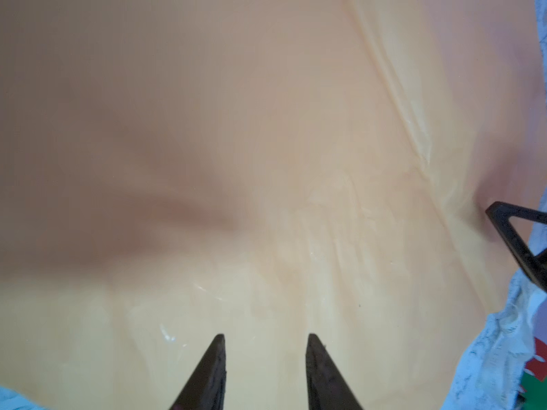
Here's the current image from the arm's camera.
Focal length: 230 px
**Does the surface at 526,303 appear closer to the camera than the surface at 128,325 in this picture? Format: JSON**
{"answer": false}

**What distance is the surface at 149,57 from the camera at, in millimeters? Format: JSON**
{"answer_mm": 113}

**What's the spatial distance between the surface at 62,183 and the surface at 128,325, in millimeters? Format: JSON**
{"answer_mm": 74}

